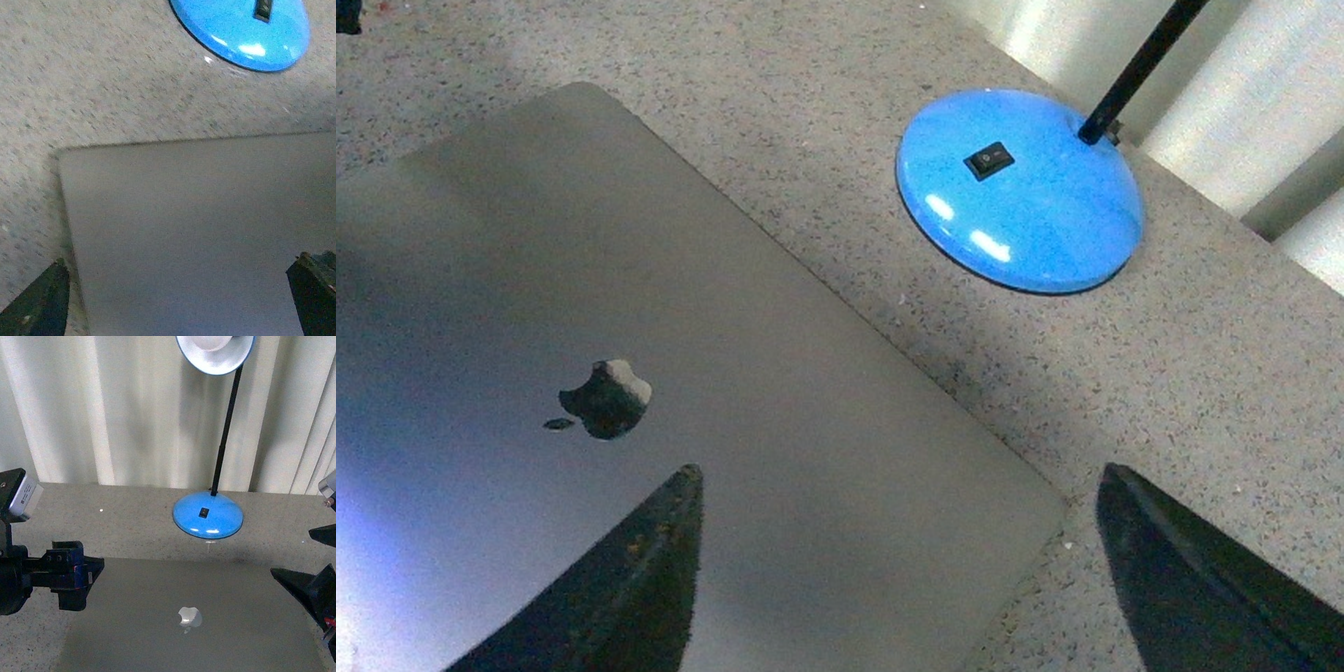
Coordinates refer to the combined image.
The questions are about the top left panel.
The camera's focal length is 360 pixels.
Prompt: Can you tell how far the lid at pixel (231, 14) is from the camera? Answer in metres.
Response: 0.294

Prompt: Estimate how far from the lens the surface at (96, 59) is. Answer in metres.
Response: 0.247

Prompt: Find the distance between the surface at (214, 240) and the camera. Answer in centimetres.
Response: 20.7

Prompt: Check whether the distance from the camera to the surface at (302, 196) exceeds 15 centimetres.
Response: yes

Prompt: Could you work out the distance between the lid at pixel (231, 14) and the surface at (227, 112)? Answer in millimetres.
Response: 81

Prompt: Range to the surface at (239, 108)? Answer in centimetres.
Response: 28.1

